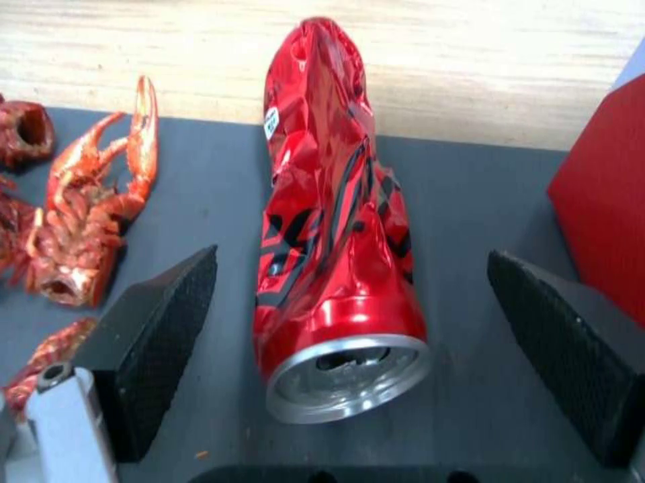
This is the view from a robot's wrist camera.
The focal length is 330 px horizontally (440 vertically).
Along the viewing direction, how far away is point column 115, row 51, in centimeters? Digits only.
25.9

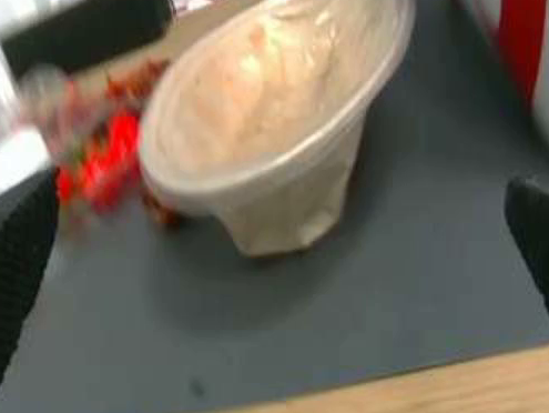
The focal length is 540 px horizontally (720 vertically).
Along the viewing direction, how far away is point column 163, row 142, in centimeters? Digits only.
28.9

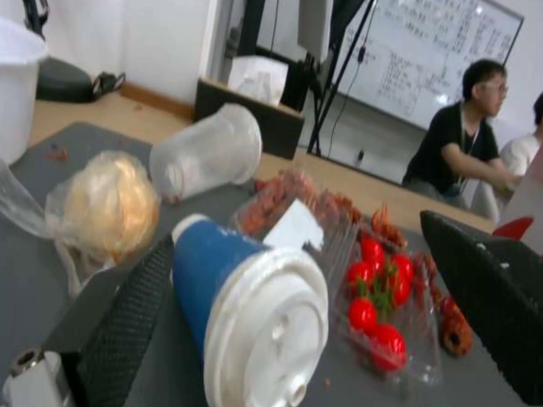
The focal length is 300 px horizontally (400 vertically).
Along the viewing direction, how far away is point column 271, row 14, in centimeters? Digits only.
238.4

